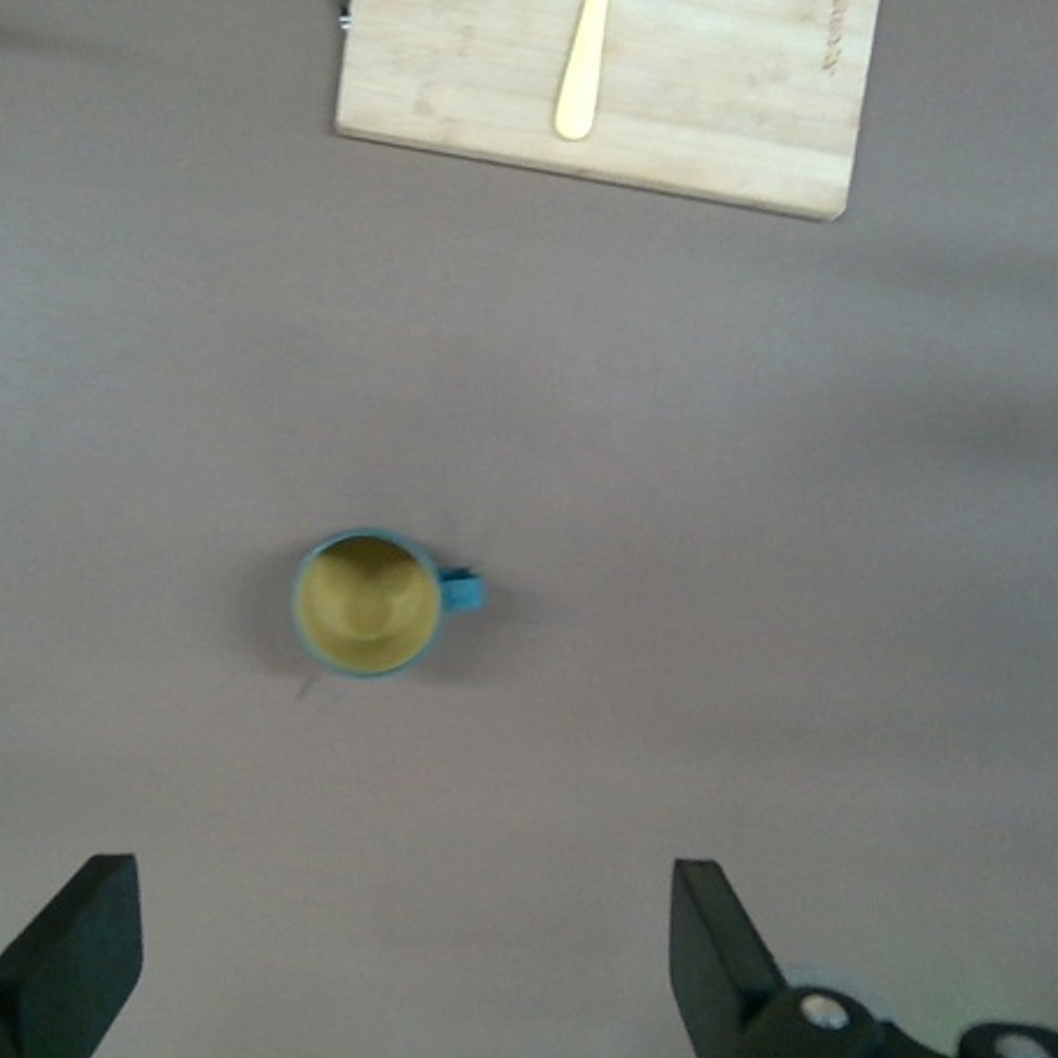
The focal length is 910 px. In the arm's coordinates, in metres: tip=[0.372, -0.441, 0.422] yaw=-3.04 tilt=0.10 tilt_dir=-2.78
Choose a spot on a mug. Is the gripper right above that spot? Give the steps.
Mug: pixel (374, 600)
Spot straight below the gripper: (385, 637)
Error right in the picture: about -0.006 m
Error up in the picture: about 0.021 m
Picture right, in the arm's axes = (cos(yaw), sin(yaw)) = (cos(-3.04), sin(-3.04)) = (-0.995, -0.101)
Picture up, in the arm's axes = (-sin(yaw), cos(yaw)) = (0.101, -0.995)
Move = error right * picture right + error up * picture up = -0.006 * (-0.995, -0.101) + 0.021 * (0.101, -0.995) = (0.008, -0.020) m
New position = tip + move = (0.372, -0.441) + (0.008, -0.020) = (0.380, -0.461) m
Distance to move = sqrt(0.008^2 + (-0.020)^2) = 0.022 m
Lined up (within 0.02 m)? 0.022 >= 0.02, so no
